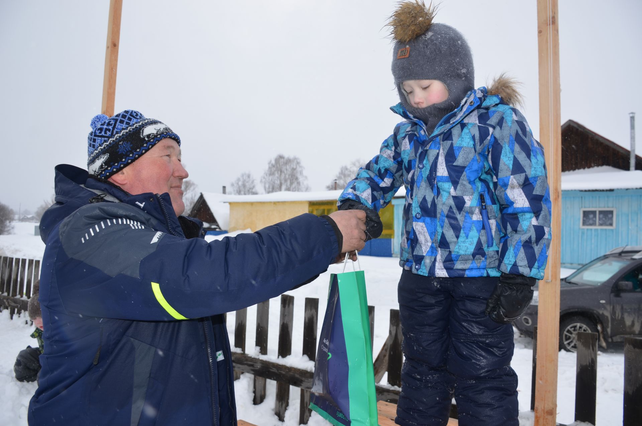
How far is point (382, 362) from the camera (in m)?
2.96
